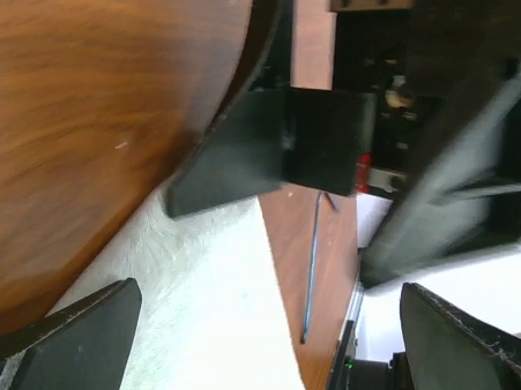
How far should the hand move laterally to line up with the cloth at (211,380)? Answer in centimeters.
Should be 3.5 cm left.
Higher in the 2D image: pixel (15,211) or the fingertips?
In the 2D image, pixel (15,211) appears higher than the fingertips.
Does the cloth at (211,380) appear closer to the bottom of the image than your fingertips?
Yes.
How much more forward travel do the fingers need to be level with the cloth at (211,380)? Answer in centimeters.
1.4 cm.
